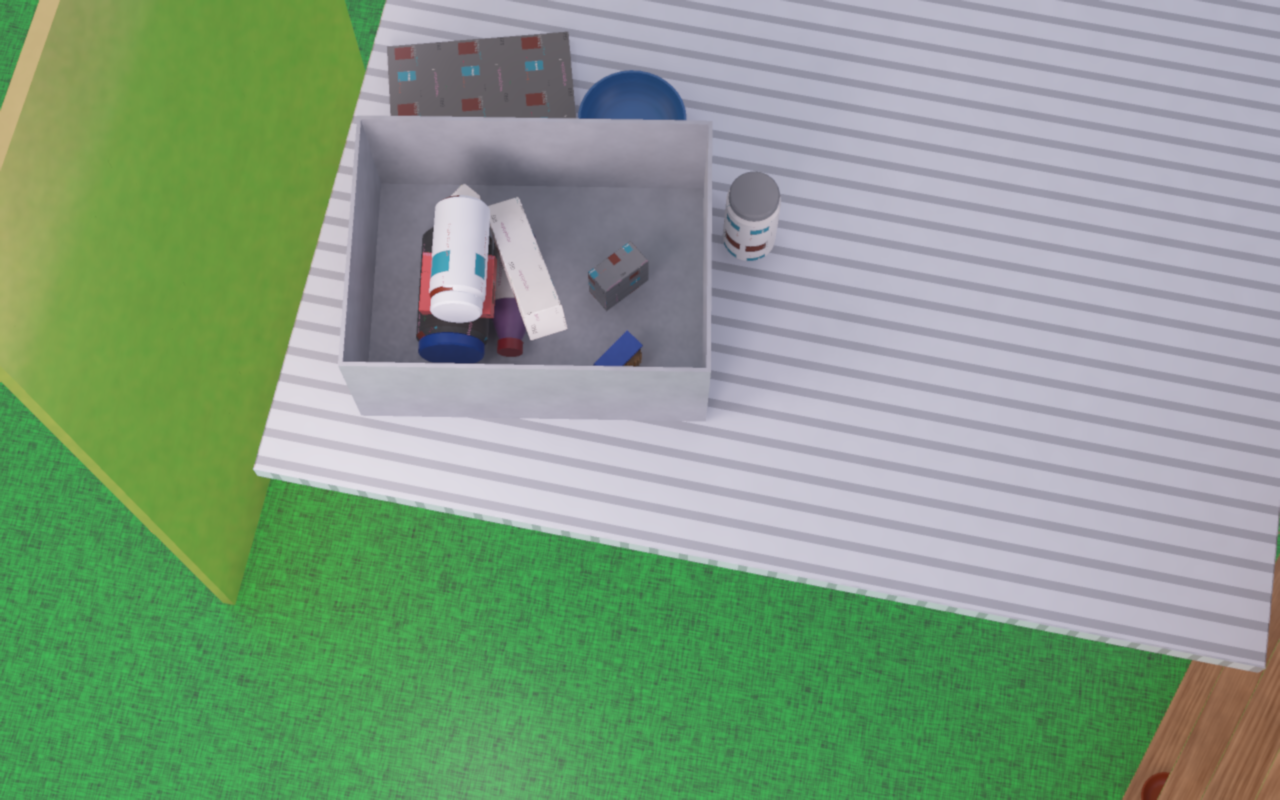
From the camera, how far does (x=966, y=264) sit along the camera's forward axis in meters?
2.175

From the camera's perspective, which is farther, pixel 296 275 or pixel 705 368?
pixel 296 275

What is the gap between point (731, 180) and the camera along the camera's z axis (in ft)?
7.257

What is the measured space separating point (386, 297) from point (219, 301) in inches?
18.91

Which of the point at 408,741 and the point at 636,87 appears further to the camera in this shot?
the point at 408,741

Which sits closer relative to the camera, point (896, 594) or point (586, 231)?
point (896, 594)

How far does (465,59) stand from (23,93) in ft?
2.003

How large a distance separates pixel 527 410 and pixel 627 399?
0.405 feet

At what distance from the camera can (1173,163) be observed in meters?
2.218

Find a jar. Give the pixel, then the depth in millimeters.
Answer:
(751,216), 2060 millimeters

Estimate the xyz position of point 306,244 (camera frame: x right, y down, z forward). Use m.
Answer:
(-0.539, -0.251, 2.943)

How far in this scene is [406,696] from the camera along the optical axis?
288.0 centimetres

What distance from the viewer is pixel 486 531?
9.734ft

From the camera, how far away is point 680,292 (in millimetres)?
2161

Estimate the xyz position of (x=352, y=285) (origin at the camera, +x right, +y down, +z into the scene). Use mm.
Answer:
(-318, -126, 2013)

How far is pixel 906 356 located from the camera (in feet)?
7.014

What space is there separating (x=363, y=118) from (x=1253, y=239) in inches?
41.84

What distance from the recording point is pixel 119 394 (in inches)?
87.43
